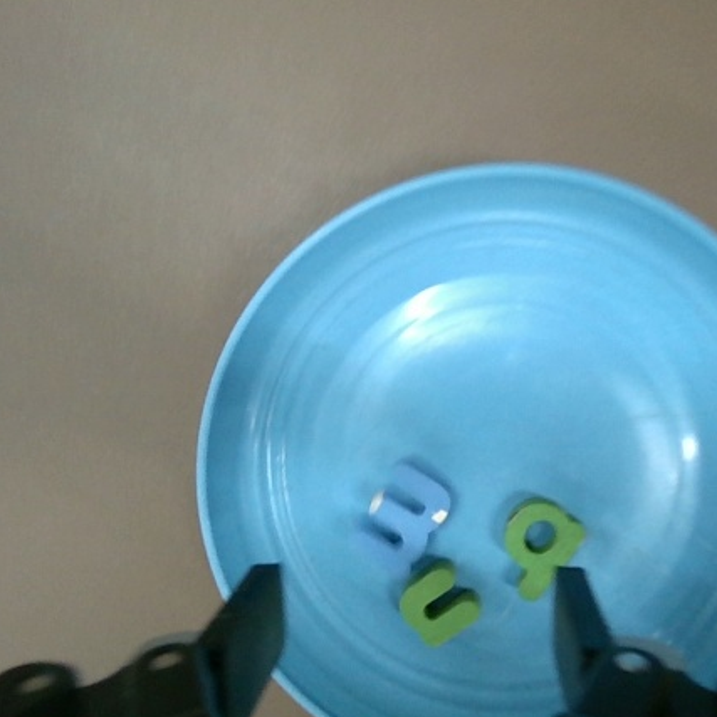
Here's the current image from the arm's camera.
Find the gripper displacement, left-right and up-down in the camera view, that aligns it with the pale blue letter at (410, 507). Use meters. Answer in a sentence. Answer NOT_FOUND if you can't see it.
Go 0.006m to the left and 0.009m up.
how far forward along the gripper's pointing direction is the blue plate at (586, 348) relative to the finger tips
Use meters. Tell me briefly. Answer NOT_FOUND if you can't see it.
The blue plate at (586, 348): 0.062m.
